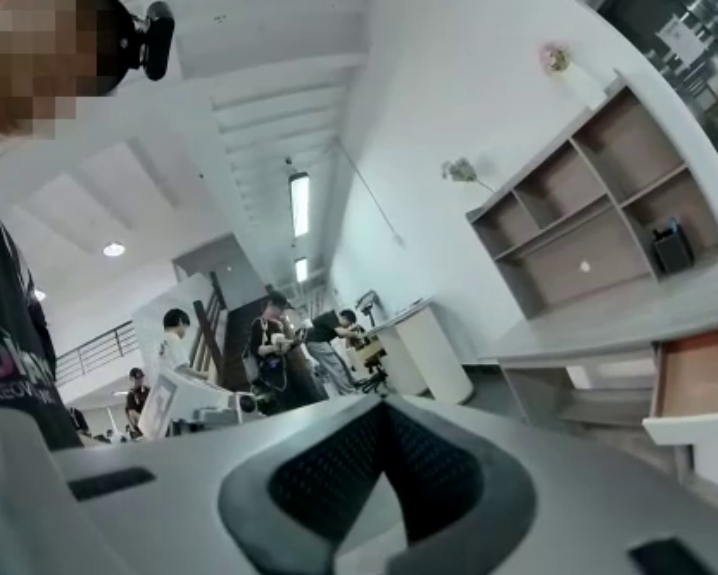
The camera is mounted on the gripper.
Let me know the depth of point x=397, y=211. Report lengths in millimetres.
1454 millimetres

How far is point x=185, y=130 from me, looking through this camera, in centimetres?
103.4 centimetres

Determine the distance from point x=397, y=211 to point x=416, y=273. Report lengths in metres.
0.399 metres

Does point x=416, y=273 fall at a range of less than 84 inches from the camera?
yes

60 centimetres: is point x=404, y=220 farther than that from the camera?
yes

